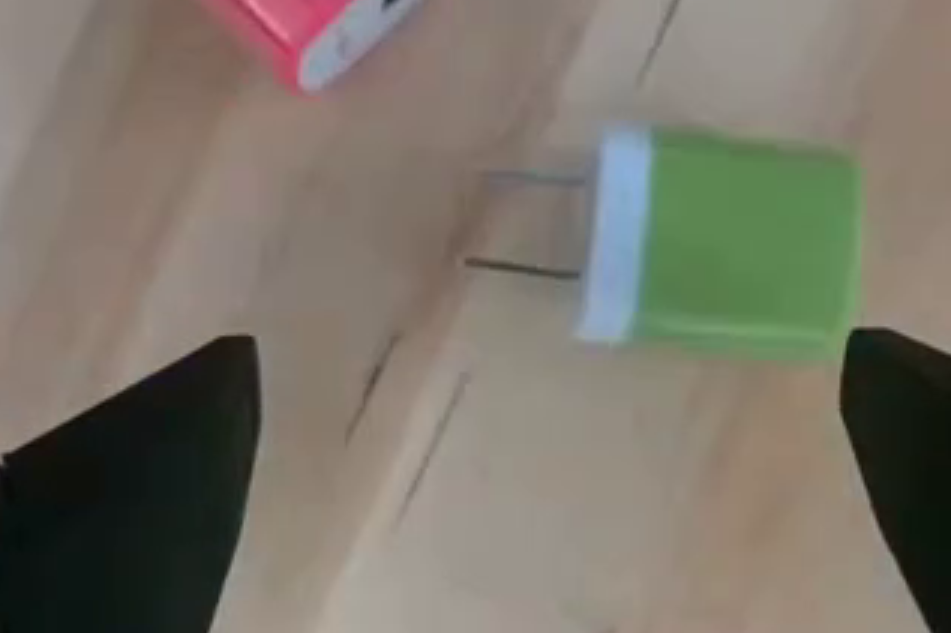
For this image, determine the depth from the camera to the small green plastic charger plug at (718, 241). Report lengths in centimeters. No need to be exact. approximately 13 cm
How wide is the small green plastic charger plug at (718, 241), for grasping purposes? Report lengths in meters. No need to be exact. approximately 0.04 m
